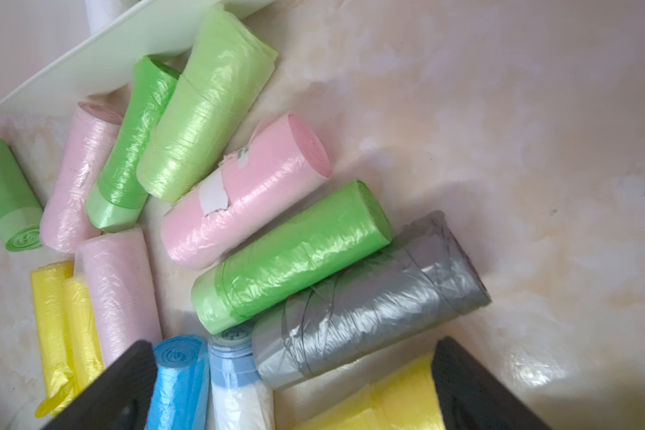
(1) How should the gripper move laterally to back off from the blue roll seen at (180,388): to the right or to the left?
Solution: right
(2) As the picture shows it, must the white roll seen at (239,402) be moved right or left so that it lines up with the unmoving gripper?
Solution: right
